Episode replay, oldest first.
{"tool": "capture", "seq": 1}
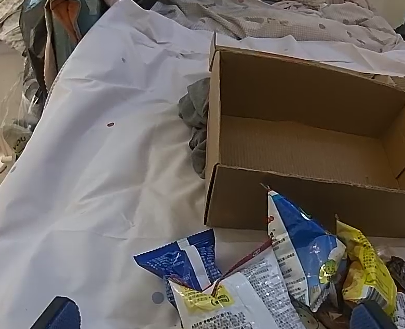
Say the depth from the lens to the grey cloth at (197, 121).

Approx. 456 mm

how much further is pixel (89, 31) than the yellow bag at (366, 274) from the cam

Approx. 338 mm

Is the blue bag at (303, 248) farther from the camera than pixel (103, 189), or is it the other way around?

Pixel (103, 189)

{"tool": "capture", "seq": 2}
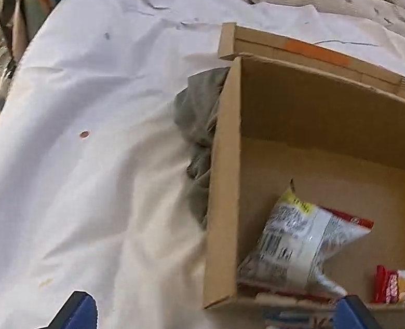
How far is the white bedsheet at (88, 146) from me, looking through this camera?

Approx. 328 mm

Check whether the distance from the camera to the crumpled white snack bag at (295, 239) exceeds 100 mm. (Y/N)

Y

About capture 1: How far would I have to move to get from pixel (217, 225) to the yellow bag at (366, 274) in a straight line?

Approx. 158 mm

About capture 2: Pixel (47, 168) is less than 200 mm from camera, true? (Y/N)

N

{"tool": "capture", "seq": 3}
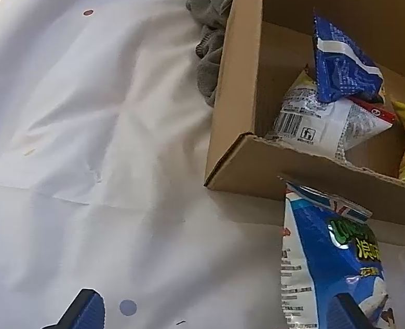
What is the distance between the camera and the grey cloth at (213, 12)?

Approx. 297 mm

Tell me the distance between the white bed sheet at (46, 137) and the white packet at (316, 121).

Approx. 194 mm

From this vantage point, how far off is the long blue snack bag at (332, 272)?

Approx. 145 mm

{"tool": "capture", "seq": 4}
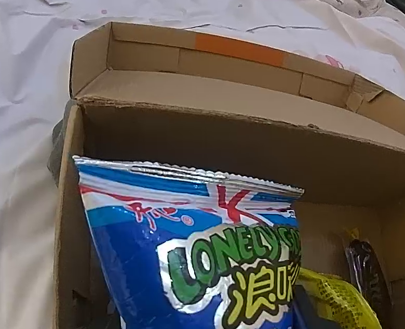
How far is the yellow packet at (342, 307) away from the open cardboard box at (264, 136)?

Approx. 113 mm

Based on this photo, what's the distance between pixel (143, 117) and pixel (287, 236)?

Approx. 90 mm

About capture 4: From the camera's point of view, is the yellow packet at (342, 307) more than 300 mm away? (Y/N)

N

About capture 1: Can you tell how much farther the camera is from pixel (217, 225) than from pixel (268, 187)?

Approx. 62 mm

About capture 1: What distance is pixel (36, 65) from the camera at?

Approx. 655 mm

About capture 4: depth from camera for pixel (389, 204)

Approx. 276 mm

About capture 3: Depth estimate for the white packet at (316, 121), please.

Approx. 201 mm

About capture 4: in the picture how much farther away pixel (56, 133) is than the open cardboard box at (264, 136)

Approx. 106 mm

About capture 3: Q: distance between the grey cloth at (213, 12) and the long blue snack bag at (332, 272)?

Approx. 263 mm

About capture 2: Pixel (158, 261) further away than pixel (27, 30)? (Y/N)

N

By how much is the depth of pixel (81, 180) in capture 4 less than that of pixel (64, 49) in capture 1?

498 mm

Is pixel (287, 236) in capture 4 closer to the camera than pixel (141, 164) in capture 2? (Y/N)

Y

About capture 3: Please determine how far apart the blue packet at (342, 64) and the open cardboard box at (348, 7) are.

Approx. 77 mm

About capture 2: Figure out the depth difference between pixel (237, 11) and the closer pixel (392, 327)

Approx. 475 mm

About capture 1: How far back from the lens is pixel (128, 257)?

Approx. 283 mm

